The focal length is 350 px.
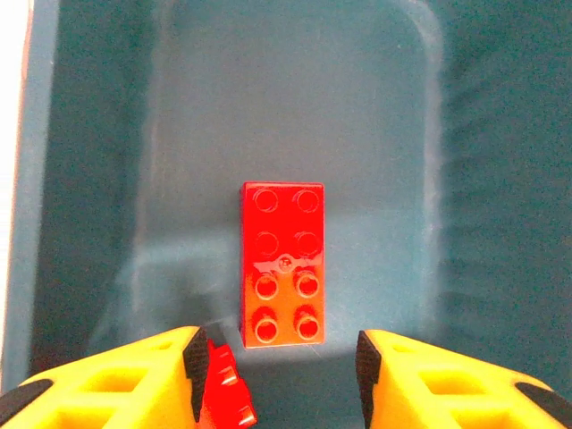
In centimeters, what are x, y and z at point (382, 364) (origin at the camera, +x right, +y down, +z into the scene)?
(2.2, 3.1, 7.4)

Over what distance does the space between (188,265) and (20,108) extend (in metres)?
0.083

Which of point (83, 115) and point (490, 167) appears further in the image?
point (490, 167)

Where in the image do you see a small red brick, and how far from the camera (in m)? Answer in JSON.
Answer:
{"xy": [223, 389], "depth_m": 0.123}

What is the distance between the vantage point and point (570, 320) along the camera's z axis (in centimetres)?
11.6

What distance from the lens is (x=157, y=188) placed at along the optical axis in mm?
143

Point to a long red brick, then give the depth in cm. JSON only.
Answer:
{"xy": [283, 264], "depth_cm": 13.3}

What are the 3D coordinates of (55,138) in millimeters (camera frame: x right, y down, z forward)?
(-55, -19, 85)

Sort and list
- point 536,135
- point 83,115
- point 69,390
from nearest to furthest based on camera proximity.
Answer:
point 69,390 < point 83,115 < point 536,135

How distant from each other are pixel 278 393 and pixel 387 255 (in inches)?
3.09

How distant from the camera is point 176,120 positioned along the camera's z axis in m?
0.146

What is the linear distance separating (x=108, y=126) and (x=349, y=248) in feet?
0.355

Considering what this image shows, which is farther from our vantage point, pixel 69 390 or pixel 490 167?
pixel 490 167

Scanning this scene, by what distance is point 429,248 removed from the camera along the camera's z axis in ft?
0.550

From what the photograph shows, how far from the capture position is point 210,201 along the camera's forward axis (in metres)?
0.148

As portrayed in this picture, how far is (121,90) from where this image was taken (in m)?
0.124

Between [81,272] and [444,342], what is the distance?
15.4cm

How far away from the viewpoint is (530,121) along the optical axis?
0.131 m

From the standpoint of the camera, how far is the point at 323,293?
0.448 ft
